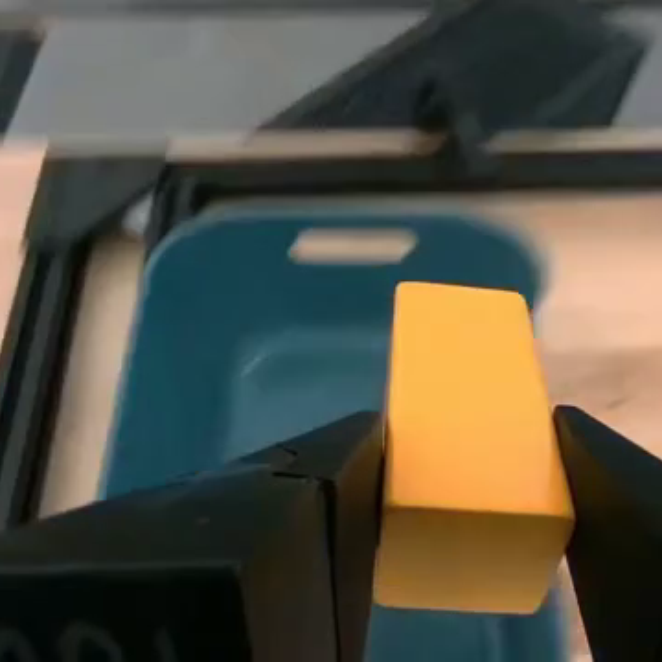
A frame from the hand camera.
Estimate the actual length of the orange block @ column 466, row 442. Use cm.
~6 cm
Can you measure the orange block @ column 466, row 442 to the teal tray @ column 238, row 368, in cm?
~19 cm
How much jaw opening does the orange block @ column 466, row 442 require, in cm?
~3 cm
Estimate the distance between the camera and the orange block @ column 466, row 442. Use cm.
~10 cm
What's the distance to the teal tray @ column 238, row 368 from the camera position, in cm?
~27 cm
